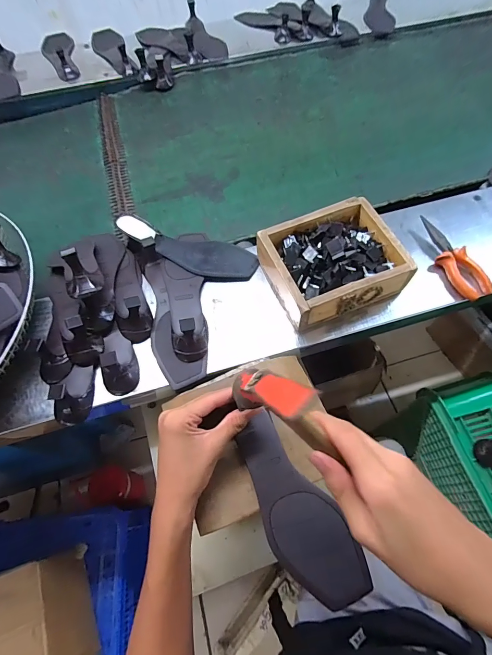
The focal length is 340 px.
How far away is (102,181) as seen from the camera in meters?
0.686

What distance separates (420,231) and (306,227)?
197 mm

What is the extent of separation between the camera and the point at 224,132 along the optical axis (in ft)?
2.383

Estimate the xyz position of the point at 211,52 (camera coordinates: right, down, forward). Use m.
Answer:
(-0.086, -0.681, 0.841)

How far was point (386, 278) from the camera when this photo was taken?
459mm

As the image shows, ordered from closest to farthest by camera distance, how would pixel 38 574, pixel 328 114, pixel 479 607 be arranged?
1. pixel 479 607
2. pixel 38 574
3. pixel 328 114

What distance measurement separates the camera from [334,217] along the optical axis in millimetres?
523

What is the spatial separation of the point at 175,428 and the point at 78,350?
0.218 metres

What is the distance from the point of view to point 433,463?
2.316 ft

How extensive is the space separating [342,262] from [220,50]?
731 mm

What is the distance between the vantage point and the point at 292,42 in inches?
33.83

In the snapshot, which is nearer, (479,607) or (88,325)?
(479,607)

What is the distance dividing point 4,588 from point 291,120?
3.409 ft

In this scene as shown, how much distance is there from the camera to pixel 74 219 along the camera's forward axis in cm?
63.7

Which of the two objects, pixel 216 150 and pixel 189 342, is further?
pixel 216 150

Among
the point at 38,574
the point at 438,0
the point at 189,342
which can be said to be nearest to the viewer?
the point at 189,342

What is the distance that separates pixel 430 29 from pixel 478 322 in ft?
2.723

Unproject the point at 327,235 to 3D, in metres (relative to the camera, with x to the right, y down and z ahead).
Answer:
(0.120, -0.136, 0.503)

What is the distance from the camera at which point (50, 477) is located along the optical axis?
112.0 centimetres

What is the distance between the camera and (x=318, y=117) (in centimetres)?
73.2

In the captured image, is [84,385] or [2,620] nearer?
[84,385]

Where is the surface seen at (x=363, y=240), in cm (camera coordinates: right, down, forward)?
(17.5, -12.9, 50.6)

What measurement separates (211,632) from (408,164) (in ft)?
4.200
